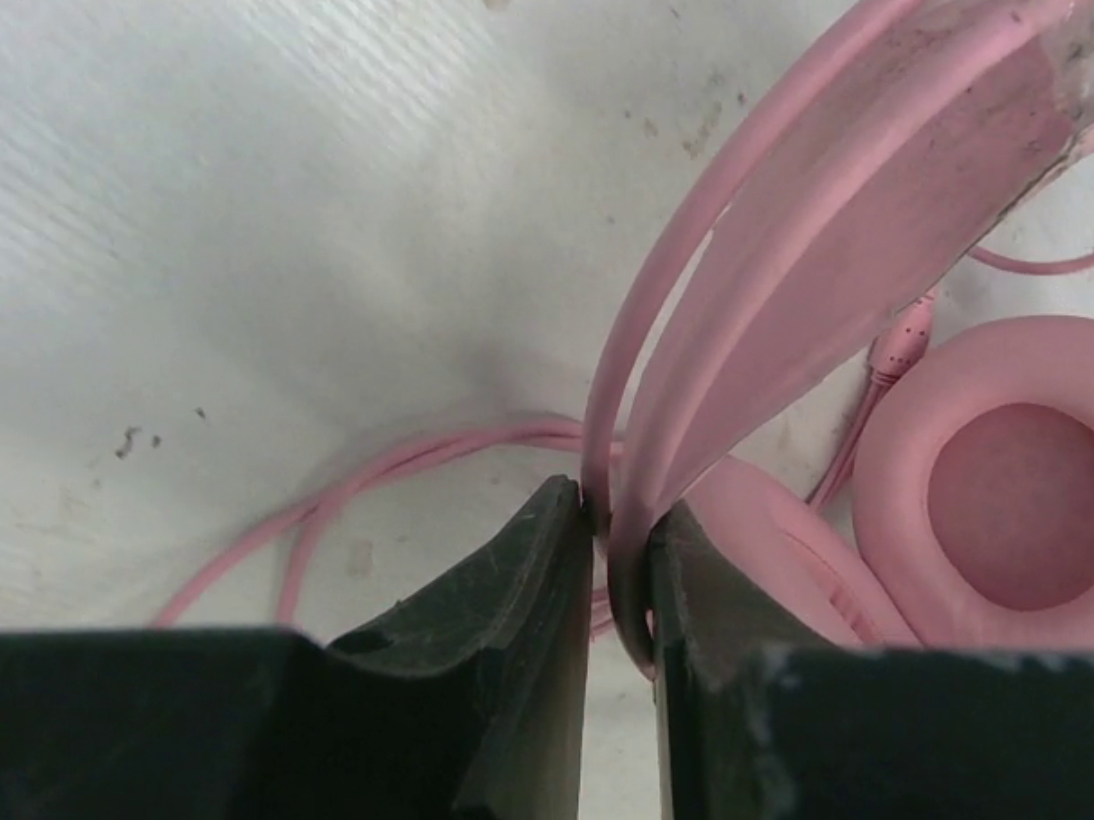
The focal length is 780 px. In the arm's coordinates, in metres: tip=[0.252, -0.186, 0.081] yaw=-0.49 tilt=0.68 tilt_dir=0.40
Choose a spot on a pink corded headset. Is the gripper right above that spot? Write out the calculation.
Pink corded headset: at (1048, 462)
Where the gripper would land: (506, 378)
Error right in the picture: about 0.119 m
Error up in the picture: about -0.017 m
Picture right, in the arm's axes = (cos(yaw), sin(yaw)) = (cos(-0.49), sin(-0.49)) = (0.882, -0.471)
Picture up, in the arm's axes = (-sin(yaw), cos(yaw)) = (0.471, 0.882)
Move = error right * picture right + error up * picture up = 0.119 * (0.882, -0.471) + (-0.017) * (0.471, 0.882) = (0.097, -0.071) m
Goal = tip + move = (0.252, -0.186) + (0.097, -0.071) = (0.349, -0.257) m
Length of the move = sqrt(0.097^2 + (-0.071)^2) = 0.120 m
Lined up (within 0.02 m)? 0.120 >= 0.02, so no
